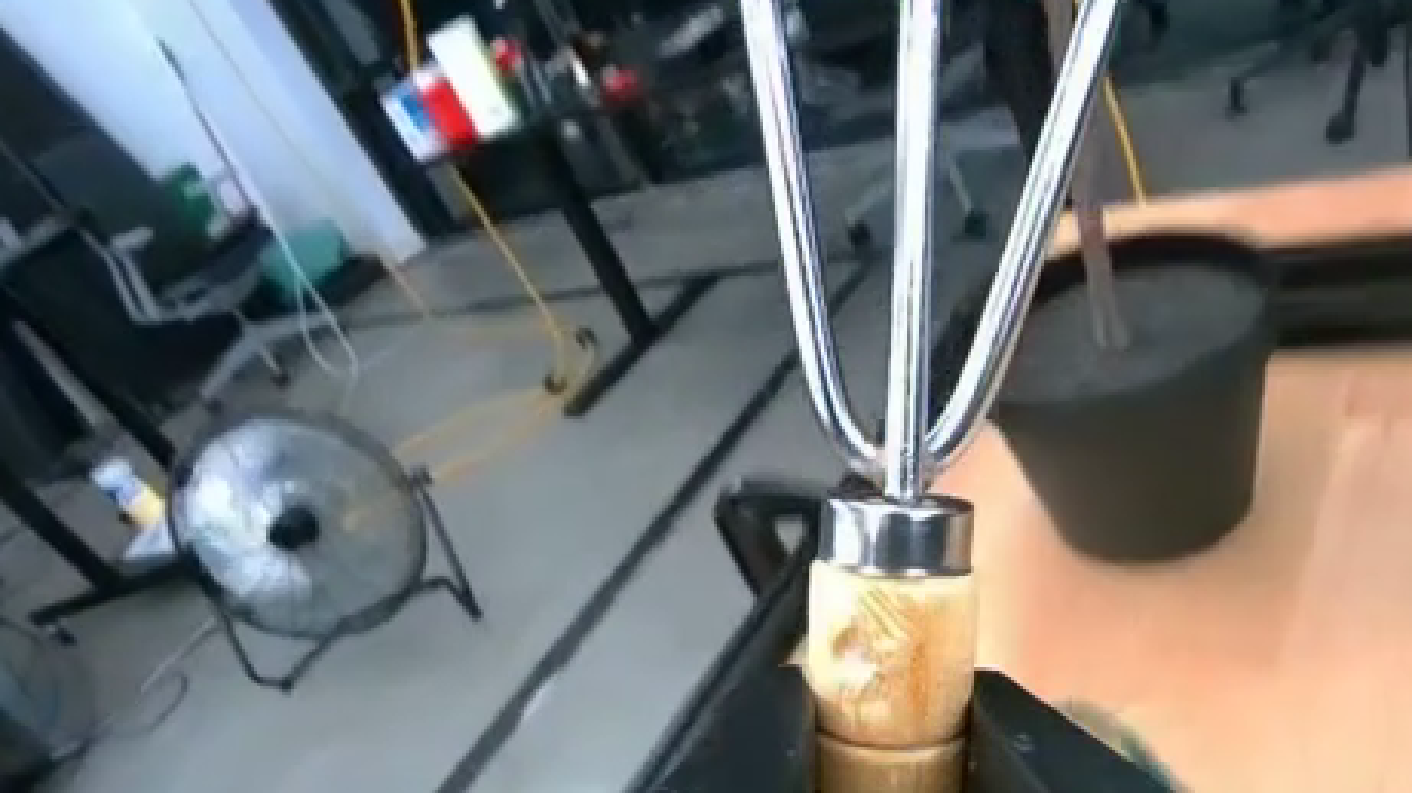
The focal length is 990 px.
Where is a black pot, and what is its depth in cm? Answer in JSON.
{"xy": [1128, 420], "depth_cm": 34.4}
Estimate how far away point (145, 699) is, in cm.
247.7
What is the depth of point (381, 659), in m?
2.199
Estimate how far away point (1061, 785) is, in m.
0.079
